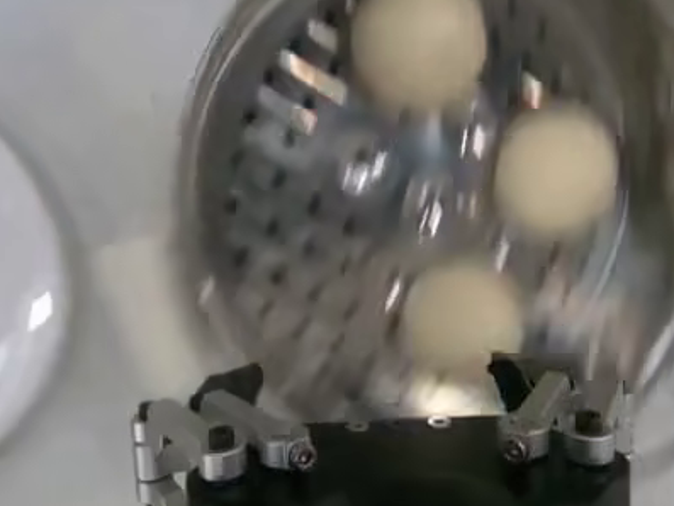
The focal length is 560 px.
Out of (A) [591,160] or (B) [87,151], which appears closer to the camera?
(A) [591,160]

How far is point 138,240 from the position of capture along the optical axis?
0.45 metres

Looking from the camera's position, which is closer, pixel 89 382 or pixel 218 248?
pixel 218 248

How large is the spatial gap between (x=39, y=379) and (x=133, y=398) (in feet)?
0.24

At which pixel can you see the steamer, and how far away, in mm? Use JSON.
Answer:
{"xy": [226, 106], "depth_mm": 299}

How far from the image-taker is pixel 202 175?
0.991 ft

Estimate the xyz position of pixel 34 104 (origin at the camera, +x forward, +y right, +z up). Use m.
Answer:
(0.409, -0.221, 0.109)

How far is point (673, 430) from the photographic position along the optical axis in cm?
58.9

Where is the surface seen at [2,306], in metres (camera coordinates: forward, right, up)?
(0.427, -0.253, -0.040)

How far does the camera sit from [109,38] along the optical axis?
1.351ft

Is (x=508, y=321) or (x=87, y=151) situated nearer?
(x=508, y=321)

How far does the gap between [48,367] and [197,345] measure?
115 mm

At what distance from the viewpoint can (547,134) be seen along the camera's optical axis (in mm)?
331

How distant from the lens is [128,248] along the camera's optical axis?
446 millimetres

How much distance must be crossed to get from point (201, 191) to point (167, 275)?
17.4cm

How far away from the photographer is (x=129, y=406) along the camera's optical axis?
47.2 cm

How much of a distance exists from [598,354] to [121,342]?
0.36 metres

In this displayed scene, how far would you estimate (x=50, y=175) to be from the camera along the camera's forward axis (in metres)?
0.42
